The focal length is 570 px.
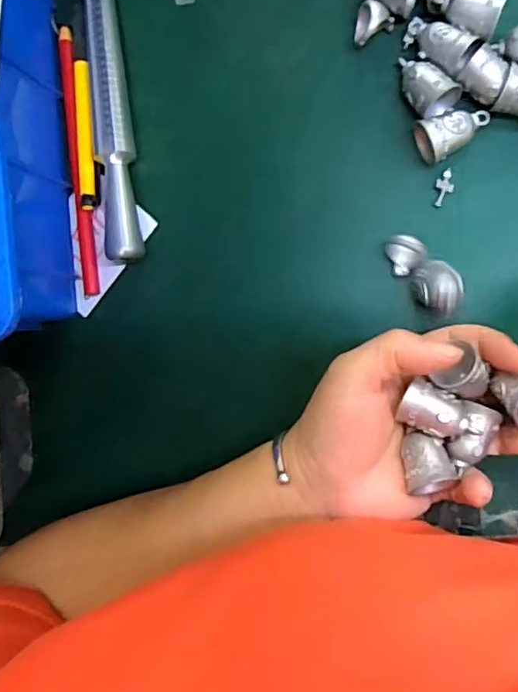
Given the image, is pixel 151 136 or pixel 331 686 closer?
pixel 331 686

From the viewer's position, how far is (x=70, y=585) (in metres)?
0.285

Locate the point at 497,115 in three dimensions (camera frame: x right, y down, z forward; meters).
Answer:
(0.128, -0.124, 0.291)

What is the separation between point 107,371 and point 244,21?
224 mm

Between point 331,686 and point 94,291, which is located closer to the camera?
point 331,686

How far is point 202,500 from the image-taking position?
292 mm

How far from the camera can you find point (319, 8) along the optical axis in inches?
12.39

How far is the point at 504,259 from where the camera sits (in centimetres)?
30.5

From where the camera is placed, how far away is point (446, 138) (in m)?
0.284

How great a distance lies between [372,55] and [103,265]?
0.199m

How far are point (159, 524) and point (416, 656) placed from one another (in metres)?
0.143

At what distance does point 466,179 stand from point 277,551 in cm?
21.5

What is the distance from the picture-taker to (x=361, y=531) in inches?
9.72

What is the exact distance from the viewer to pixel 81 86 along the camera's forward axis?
0.329m

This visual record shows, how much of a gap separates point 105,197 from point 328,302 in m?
0.144

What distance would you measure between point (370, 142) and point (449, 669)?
25.3 cm

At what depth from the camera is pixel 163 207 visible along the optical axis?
0.337 m

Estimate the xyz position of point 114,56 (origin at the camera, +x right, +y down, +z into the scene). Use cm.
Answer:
(-8.3, -16.9, 32.3)

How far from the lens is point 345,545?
0.234 meters

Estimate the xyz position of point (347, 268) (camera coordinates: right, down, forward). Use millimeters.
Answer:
(52, -46, 325)
